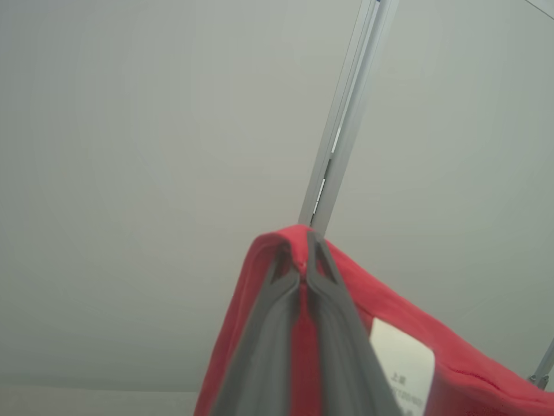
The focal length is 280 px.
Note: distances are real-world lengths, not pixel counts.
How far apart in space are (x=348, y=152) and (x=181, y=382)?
666 millimetres

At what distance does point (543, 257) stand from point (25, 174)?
4.296 ft

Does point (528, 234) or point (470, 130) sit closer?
point (470, 130)

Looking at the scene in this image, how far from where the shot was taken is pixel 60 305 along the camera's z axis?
0.59 meters

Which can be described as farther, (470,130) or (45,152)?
(470,130)

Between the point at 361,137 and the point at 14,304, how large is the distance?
0.78 m

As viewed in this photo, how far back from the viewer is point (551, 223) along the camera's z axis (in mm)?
748

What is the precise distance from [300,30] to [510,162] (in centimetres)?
62.8

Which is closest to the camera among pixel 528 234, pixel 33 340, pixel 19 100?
pixel 19 100

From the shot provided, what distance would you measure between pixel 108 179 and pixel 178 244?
0.571 feet

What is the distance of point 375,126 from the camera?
62.2 centimetres

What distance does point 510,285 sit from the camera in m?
0.78

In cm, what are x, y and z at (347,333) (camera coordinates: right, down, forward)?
(1.7, 3.0, 6.4)

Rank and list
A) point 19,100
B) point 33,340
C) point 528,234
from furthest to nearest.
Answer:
point 528,234, point 33,340, point 19,100

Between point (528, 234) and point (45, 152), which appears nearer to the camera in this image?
point (45, 152)

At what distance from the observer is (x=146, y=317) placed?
0.63 meters

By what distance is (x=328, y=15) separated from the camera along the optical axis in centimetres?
55.2

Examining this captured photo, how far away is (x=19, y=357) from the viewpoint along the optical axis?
600 mm

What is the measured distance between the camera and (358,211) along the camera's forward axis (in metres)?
0.66

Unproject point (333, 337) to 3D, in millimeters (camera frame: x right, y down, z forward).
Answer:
(13, 31, 66)

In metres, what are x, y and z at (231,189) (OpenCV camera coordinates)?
(-0.092, -0.037, 0.598)

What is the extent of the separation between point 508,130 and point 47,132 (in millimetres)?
999

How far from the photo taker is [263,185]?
608 mm
